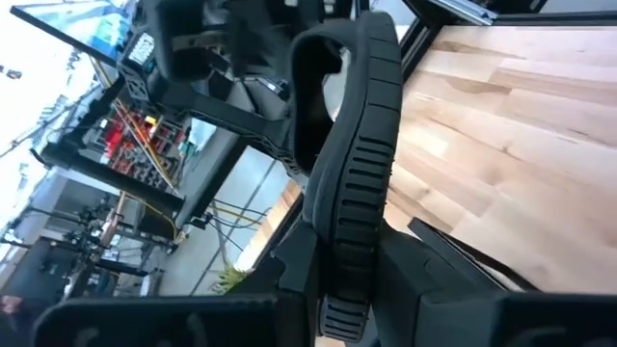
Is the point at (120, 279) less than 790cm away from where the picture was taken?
yes
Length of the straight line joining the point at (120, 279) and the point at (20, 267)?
104cm
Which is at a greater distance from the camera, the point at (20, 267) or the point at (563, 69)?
the point at (20, 267)
